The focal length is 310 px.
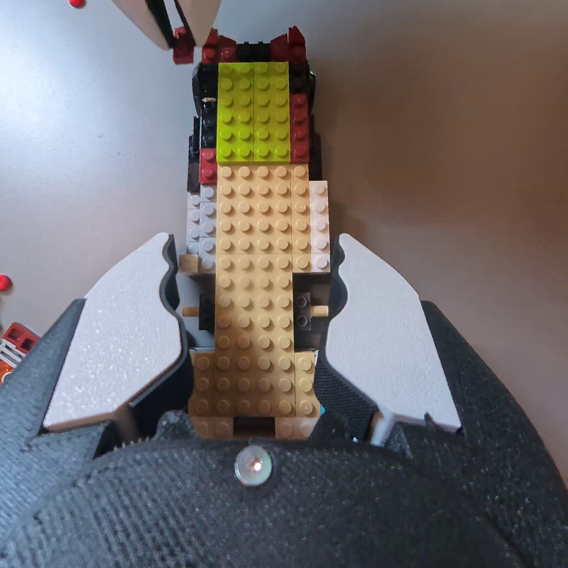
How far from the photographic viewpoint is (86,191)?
0.143 meters

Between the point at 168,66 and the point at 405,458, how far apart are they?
0.194 m

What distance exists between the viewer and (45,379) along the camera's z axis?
0.210 ft

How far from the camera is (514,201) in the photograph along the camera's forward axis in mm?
159

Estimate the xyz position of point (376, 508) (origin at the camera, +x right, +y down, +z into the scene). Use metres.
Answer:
(0.013, 0.033, 0.050)

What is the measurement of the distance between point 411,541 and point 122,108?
193 millimetres

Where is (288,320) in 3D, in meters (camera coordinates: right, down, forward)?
(0.001, 0.014, 0.125)

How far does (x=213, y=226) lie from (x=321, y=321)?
0.065 m

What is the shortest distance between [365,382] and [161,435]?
0.043 meters

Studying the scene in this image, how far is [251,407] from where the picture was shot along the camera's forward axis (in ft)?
0.403

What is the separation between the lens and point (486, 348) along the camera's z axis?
0.153m

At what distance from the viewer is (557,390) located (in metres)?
0.153

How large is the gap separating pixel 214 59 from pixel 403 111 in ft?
0.325

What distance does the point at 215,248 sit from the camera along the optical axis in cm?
13.0

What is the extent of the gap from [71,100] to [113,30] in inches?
1.85

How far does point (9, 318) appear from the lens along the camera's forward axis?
0.136 metres

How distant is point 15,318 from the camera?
13.6cm

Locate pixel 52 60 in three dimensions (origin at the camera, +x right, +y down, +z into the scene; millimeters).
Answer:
(-128, -123, 146)
